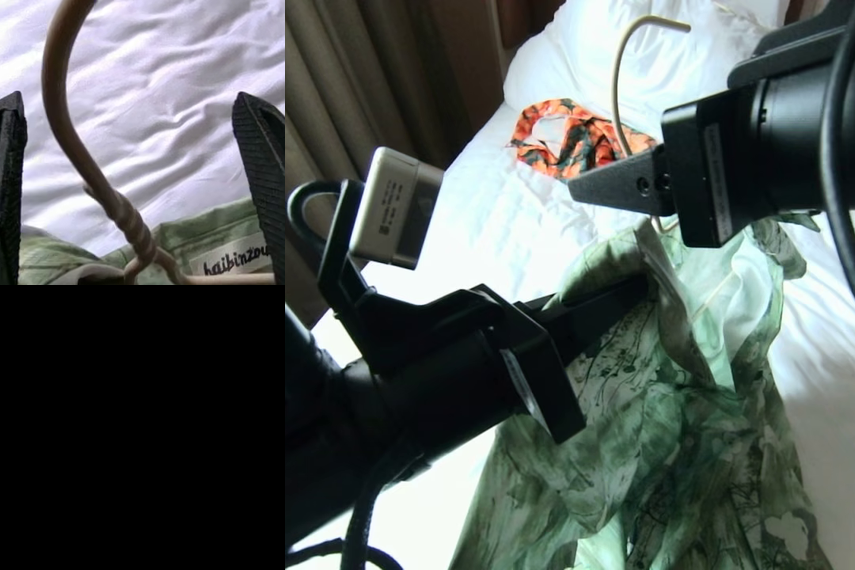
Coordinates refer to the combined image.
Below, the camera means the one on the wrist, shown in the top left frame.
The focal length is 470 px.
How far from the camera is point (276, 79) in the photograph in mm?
574

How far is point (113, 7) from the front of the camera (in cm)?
62.2

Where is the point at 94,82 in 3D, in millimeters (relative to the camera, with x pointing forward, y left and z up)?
(570, 60, 73)

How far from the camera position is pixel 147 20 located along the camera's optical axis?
2.007 ft

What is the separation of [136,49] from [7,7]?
18.8 centimetres

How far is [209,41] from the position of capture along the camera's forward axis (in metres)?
0.597

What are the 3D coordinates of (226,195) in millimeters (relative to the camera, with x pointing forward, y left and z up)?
(524, -89, -57)

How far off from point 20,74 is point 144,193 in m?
0.214

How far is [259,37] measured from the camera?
0.600 meters

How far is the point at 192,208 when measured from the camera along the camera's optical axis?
20.54 inches

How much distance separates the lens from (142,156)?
53.2 cm

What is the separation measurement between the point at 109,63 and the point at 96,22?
0.069 metres

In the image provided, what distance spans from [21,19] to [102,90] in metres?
0.157

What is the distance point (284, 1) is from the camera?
0.623m

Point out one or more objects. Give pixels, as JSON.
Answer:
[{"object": "hanger", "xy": [93, 166]}]
